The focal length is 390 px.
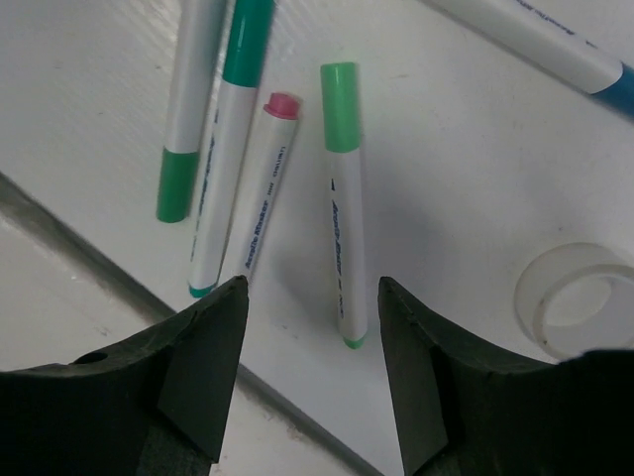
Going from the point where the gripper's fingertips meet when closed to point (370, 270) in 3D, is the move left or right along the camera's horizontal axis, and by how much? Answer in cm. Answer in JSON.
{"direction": "right", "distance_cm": 2.6}

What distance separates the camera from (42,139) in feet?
0.506

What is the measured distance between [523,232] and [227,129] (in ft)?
0.420

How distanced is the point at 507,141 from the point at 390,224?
0.181 ft

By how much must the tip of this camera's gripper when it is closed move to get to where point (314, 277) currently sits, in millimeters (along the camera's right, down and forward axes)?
(1, 0, 27)

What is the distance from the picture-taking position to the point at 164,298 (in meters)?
0.184

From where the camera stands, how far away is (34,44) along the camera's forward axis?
0.140m

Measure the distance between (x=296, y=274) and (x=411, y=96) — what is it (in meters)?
0.088

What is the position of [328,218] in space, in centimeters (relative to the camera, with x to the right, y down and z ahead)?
(0.1, -0.7, 16.4)

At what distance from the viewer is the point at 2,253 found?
0.172 meters

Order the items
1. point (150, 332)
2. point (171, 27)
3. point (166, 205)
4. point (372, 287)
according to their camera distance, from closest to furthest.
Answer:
point (150, 332) → point (171, 27) → point (166, 205) → point (372, 287)

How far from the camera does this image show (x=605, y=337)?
0.607 feet

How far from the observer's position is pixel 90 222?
169 millimetres

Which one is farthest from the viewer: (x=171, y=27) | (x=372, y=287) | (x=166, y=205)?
(x=372, y=287)

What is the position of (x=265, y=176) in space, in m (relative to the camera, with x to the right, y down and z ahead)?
(-0.023, -0.023, 0.150)

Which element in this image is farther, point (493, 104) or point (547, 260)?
point (547, 260)

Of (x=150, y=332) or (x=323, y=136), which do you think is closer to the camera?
(x=150, y=332)

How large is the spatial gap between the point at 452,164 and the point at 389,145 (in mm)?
26

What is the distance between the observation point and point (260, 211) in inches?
6.20

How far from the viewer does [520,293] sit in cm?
17.5

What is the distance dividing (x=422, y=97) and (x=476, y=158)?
3.2 centimetres

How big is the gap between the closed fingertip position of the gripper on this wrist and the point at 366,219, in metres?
0.037

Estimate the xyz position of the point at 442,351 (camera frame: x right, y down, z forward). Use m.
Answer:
(0.023, 0.023, 0.076)

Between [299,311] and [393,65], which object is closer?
[393,65]

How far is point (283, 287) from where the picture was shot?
0.179 meters

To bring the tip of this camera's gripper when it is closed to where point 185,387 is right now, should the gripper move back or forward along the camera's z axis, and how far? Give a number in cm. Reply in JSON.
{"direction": "back", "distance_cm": 6.5}

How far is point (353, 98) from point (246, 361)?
0.452 feet
